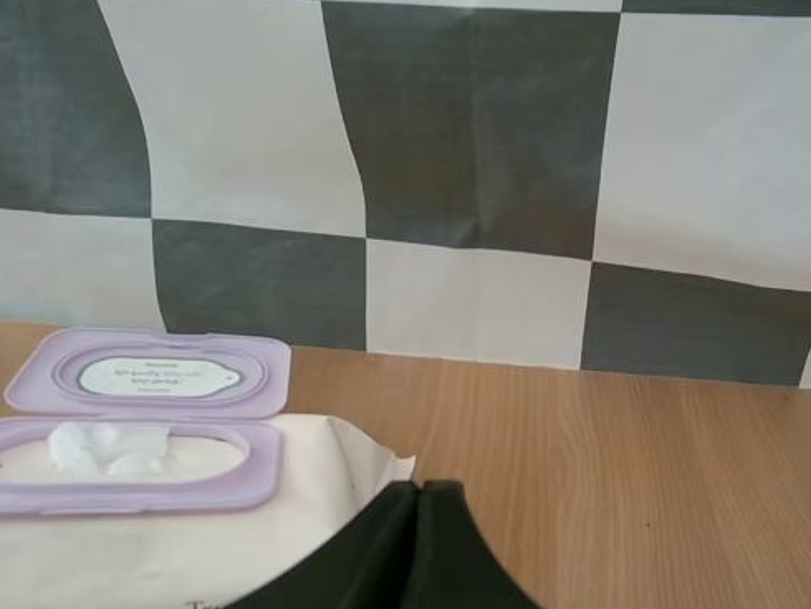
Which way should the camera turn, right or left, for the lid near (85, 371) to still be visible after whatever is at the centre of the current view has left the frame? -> left
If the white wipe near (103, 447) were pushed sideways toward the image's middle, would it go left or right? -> right
